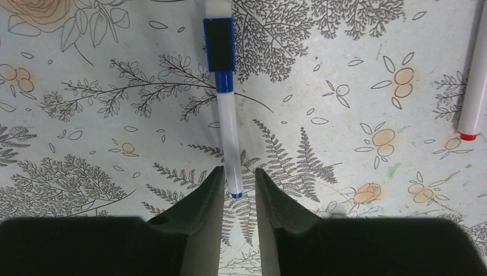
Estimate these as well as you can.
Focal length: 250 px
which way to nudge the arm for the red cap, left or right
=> right
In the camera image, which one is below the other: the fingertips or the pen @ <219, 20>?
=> the fingertips
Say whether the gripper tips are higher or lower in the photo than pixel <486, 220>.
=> higher
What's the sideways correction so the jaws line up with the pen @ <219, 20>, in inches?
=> left: 0.4
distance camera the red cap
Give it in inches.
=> 5.4
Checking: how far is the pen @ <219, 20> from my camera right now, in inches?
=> 4.2
